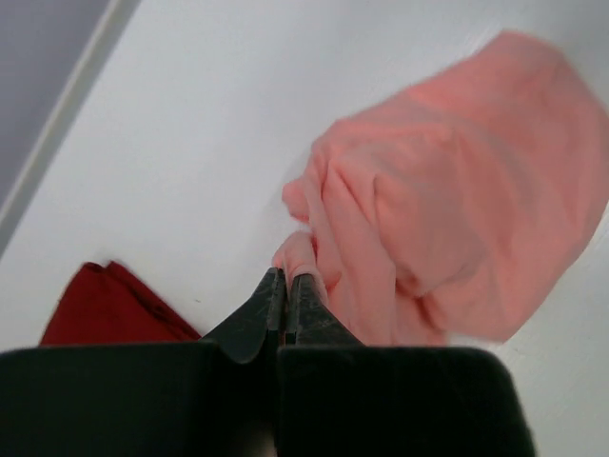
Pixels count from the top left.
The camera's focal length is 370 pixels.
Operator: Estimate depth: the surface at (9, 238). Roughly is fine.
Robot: 18 inches
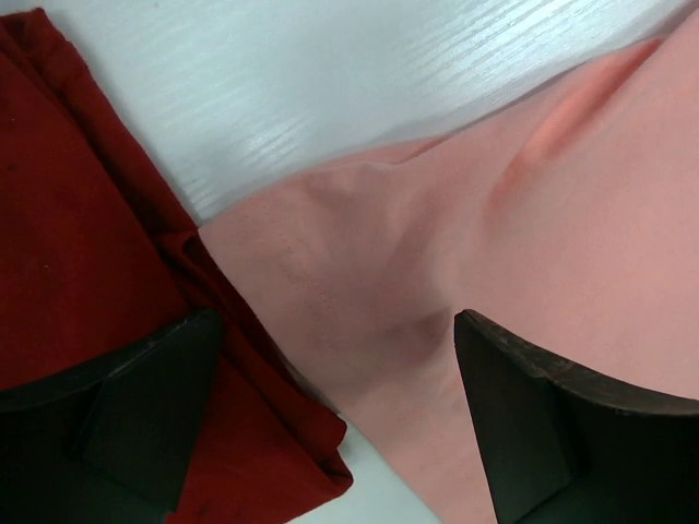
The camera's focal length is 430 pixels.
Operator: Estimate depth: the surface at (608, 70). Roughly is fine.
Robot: 5 inches
